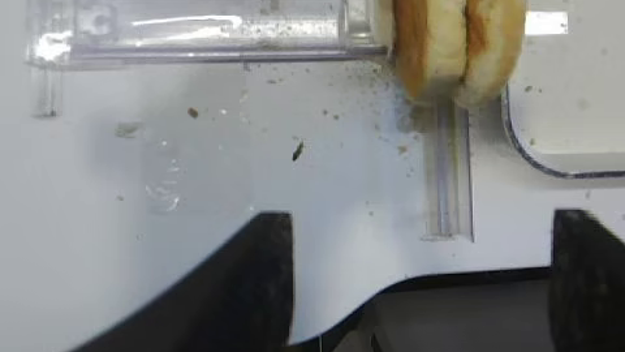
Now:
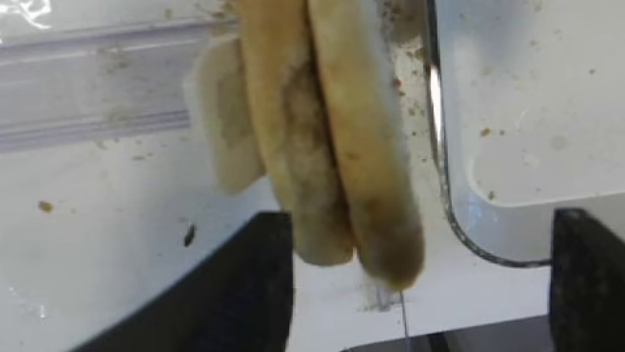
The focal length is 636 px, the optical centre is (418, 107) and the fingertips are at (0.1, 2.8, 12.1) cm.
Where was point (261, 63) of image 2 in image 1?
out of view
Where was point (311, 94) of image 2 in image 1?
out of view
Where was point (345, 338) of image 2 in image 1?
[406, 267]
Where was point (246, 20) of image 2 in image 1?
out of view
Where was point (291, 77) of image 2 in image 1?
out of view
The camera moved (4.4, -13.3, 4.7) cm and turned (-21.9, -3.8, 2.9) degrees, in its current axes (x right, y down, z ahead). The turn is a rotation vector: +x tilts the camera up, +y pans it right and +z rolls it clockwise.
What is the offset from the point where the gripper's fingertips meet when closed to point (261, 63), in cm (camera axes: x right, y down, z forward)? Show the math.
Same point in image 1: out of view, so can't triangulate
Depth by eye ≈ 13.2 cm
Right of the camera = (x - centre x) × depth / focal length = (261 - 418) × 13.2 / 636 = -3.3 cm
Down from the camera = (y - centre y) × depth / focal length = (63 - 107) × 13.2 / 636 = -0.9 cm
From the fingertips = (right, down, depth) - fingertips = (-3.3, -0.9, 13.2) - (0.1, 2.8, 12.1) = (-3.4, -3.7, 1.1) cm
Between the fingers? no
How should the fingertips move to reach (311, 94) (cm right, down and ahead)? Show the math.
Same point in image 1: out of view, so can't triangulate
Depth by eye ≈ 13.3 cm
Right of the camera = (x - centre x) × depth / focal length = (311 - 418) × 13.3 / 636 = -2.2 cm
Down from the camera = (y - centre y) × depth / focal length = (94 - 107) × 13.3 / 636 = -0.3 cm
From the fingertips = (right, down, depth) - fingertips = (-2.2, -0.3, 13.3) - (0.1, 2.8, 12.1) = (-2.3, -3.1, 1.2) cm
Between the fingers? no
